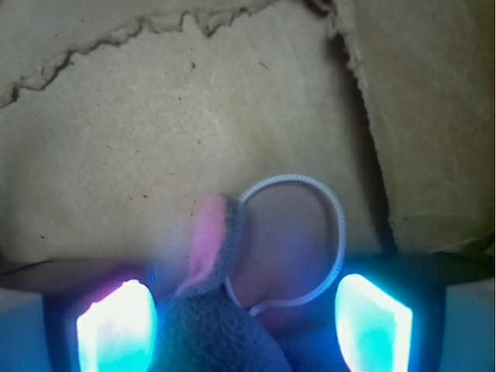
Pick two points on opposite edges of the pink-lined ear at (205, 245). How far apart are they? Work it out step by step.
Actual span ≈ 2.5 cm
Endpoints: (195, 284), (219, 196)
Span in the image = √((219 - 195)² + (284 - 196)²) = 91 px
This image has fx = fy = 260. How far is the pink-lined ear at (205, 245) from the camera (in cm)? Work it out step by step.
Depth = focal length · actual span / span in the image = 260 · 2.5 / 91 = 7.1 cm
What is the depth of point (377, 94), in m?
0.07
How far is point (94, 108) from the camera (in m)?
0.07
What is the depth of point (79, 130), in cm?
6.8
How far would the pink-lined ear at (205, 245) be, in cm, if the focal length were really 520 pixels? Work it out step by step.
Depth = focal length · actual span / span in the image = 520 · 2.5 / 91 = 14.3 cm
